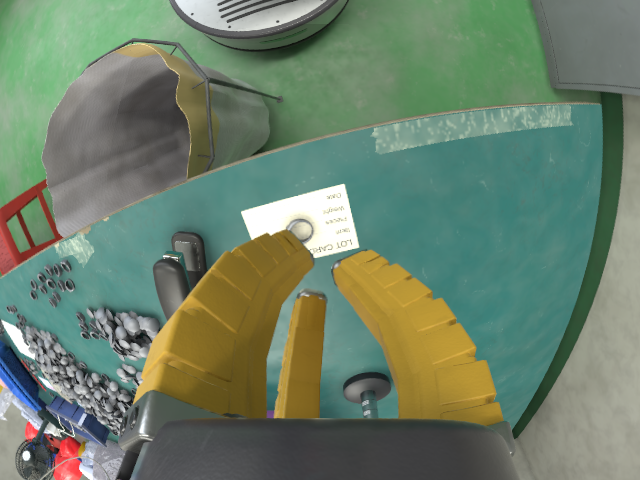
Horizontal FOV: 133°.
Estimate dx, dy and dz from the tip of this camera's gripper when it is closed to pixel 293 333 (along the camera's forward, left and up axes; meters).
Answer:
(-0.013, 0.012, -0.024)

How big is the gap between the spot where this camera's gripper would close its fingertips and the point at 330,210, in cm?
12.8

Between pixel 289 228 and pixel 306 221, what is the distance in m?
0.017

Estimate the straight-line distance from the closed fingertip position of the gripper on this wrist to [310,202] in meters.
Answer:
0.127

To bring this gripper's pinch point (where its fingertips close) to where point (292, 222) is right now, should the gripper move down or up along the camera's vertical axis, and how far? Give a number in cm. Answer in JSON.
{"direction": "up", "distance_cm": 3.5}

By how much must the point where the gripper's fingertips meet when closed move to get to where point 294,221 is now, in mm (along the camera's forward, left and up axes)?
(116, 23, 36)

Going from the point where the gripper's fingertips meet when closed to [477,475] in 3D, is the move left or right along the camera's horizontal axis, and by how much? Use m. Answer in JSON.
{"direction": "right", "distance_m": 0.020}

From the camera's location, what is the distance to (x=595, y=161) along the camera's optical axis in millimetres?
219

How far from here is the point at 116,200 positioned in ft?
1.591

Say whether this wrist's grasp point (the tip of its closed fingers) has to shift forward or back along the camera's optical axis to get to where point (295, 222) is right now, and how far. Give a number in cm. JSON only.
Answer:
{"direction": "forward", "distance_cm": 11.6}

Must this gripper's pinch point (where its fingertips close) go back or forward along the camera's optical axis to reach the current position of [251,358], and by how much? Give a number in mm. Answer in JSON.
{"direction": "back", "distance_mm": 77}

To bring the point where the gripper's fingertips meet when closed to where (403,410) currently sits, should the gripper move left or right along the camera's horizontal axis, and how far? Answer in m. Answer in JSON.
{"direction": "right", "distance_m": 0.021}

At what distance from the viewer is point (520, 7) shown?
63.2 centimetres

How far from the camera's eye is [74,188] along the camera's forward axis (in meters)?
0.385

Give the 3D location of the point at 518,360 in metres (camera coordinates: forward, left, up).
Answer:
(0.373, -0.358, -0.217)

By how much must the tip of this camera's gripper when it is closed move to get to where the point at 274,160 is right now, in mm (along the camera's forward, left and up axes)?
(99, 39, 89)

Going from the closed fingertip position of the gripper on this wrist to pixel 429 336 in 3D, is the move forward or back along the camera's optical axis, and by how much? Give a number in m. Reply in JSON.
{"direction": "back", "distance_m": 0.061}

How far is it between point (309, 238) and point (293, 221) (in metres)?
0.023

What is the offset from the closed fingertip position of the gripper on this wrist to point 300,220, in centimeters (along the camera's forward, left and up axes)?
(11.7, 1.7, 3.7)
